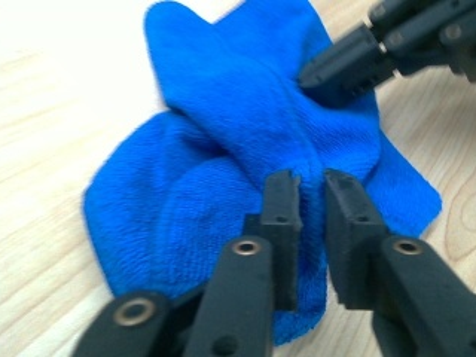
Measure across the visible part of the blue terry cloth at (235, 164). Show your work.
Physical size ≈ 11.1 cm
Edges: (98, 258), (321, 107)
Size in the image = sqrt((321 - 98)^2 + (258 - 107)^2) = 269 px
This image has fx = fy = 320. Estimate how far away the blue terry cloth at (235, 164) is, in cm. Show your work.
Depth = focal length * physical size / size in the image = 320 * 11.1 / 269 = 13.2 cm
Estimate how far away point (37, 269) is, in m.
0.130
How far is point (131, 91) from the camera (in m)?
0.195
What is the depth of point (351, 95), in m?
0.156
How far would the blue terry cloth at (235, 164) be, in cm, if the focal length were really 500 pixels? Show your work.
Depth = focal length * physical size / size in the image = 500 * 11.1 / 269 = 20.6 cm
